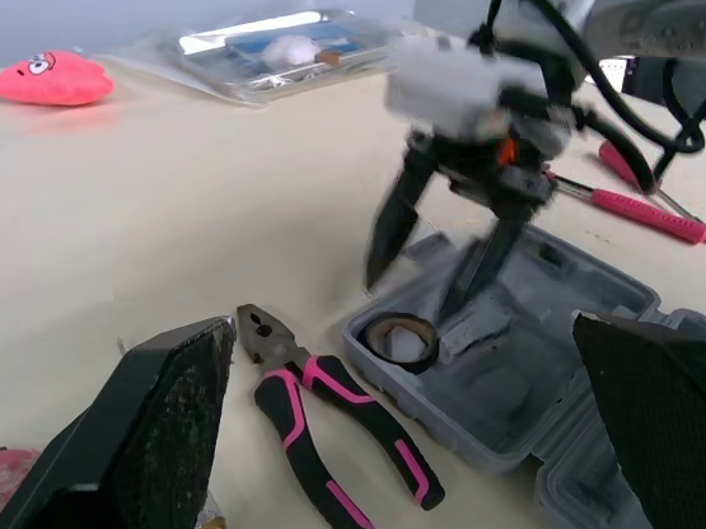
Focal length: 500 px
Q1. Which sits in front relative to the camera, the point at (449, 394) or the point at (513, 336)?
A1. the point at (449, 394)

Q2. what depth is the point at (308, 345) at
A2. approximately 28.6 centimeters

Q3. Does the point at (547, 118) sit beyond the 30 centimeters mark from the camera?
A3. no

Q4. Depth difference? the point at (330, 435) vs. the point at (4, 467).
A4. approximately 4.6 centimeters

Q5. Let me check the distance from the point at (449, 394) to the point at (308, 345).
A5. approximately 8.4 centimeters

